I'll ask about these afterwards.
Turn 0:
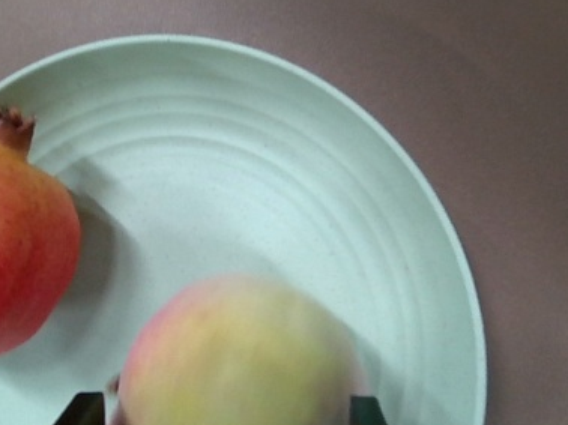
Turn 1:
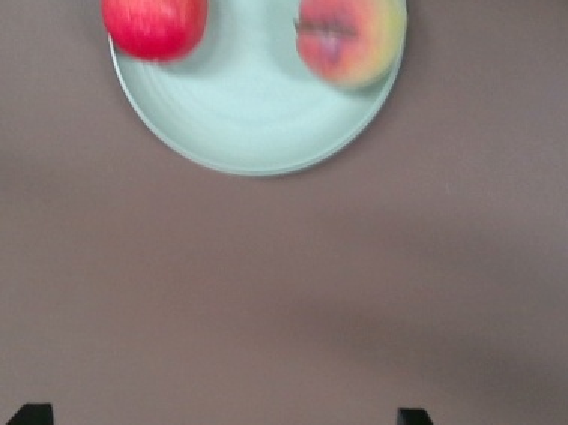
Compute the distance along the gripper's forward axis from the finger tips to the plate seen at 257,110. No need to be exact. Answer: 32 centimeters
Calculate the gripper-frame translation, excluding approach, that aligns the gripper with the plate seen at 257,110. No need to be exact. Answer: 1 centimeter to the right, 10 centimeters up
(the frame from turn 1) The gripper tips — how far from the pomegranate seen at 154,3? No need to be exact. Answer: 30 centimeters
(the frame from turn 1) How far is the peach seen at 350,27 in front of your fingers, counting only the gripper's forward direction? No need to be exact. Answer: 25 centimeters
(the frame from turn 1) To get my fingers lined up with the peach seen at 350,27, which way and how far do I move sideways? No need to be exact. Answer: 7 centimeters to the right
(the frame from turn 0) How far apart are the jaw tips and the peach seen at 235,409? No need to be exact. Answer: 3 centimeters
